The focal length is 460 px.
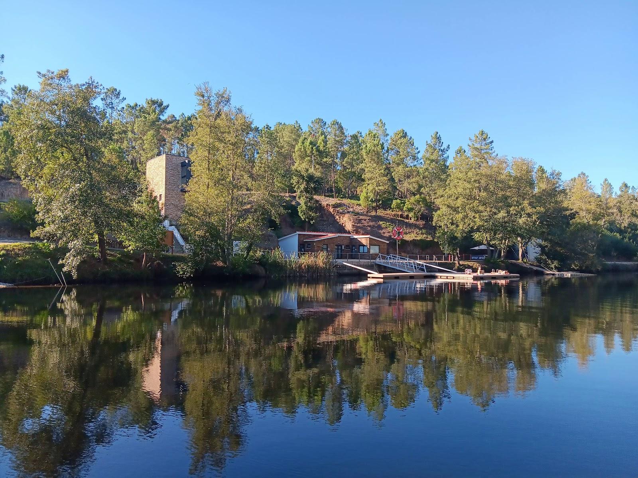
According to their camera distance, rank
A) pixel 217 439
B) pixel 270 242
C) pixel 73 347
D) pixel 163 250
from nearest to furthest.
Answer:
pixel 217 439, pixel 73 347, pixel 163 250, pixel 270 242

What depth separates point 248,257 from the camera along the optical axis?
38.3 m

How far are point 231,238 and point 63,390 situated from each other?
2883cm

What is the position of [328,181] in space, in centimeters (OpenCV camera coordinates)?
(164, -969, 7675)

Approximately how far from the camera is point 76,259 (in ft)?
88.5

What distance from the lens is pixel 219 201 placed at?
36344 mm

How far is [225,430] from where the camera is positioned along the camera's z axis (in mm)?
7184

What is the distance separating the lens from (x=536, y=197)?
194 ft

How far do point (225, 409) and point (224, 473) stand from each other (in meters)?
2.08

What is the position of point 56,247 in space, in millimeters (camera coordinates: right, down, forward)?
(-17556, 599, 30469)

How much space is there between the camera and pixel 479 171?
5503 centimetres

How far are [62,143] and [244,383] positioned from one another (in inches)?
966

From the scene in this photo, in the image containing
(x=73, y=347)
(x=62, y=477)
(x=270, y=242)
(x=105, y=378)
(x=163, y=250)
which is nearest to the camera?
(x=62, y=477)

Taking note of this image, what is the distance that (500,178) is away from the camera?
5516cm

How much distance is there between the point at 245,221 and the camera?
37.6 meters

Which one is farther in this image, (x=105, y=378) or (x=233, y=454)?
(x=105, y=378)

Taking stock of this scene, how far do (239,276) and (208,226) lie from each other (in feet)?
16.6

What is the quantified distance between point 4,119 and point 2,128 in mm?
12421

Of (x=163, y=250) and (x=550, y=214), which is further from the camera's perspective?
(x=550, y=214)

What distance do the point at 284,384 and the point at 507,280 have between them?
39478 mm

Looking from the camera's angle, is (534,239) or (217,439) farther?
(534,239)

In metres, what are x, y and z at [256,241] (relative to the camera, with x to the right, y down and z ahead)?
(-5.21, 0.22, 38.34)

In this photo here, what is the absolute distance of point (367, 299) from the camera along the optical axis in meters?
25.4
